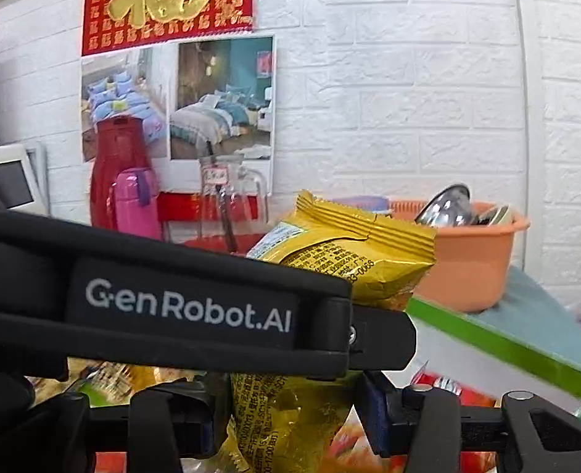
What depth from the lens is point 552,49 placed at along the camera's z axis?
666 mm

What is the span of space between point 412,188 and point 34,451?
0.757 meters

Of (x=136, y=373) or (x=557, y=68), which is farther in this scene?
(x=557, y=68)

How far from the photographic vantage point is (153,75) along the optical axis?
0.788m

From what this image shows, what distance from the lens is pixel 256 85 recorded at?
75.6 centimetres

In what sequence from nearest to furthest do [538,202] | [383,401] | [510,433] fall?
[510,433] → [383,401] → [538,202]

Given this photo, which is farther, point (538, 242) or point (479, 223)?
point (538, 242)

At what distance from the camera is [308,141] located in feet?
2.570

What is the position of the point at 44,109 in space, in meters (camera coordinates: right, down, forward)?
(-0.523, -0.275, 0.857)

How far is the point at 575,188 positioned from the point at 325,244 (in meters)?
0.766

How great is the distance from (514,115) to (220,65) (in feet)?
1.692

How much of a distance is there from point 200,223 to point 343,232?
694 millimetres

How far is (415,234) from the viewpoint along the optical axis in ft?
0.398

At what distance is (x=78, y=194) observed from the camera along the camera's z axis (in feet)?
2.887

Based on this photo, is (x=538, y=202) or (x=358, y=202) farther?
(x=538, y=202)

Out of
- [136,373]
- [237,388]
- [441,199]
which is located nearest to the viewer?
[237,388]

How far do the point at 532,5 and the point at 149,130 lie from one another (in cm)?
73.0

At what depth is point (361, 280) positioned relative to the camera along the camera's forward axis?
0.117 m

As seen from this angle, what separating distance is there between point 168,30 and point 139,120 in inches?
7.31

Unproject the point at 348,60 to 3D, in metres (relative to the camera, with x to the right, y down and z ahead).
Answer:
(0.097, -0.302, 0.743)

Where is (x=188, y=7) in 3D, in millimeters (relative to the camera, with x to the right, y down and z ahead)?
(-188, -421, 758)

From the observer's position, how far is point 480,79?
70.7cm

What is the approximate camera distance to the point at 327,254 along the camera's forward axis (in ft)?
0.414
